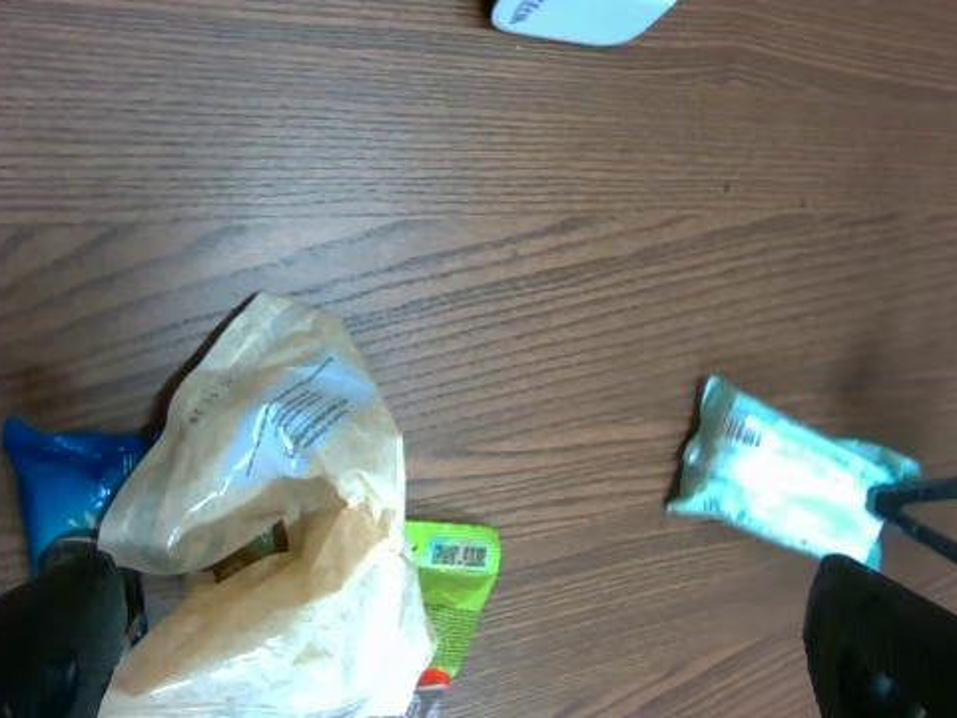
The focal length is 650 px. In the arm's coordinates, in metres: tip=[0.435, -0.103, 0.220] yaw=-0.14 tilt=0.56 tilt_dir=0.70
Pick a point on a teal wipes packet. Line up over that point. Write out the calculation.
Teal wipes packet: pixel (778, 479)
Where the gripper would land: (288, 431)
Error right in the image ~ 0.285 m
Error up in the image ~ -0.047 m
Image right, in the arm's axes = (cos(yaw), sin(yaw)) = (cos(-0.14), sin(-0.14)) = (0.990, -0.140)
Image up, in the arm's axes = (-sin(yaw), cos(yaw)) = (0.140, 0.990)
Move = error right * image right + error up * image up = 0.285 * (0.990, -0.140) + (-0.047) * (0.140, 0.990) = (0.276, -0.086) m
New position = tip + move = (0.435, -0.103) + (0.276, -0.086) = (0.711, -0.189) m
Distance to move = sqrt(0.276**2 + (-0.086)**2) = 0.289 m
Already lined up (within 0.02 m)? 0.289 >= 0.02, so no
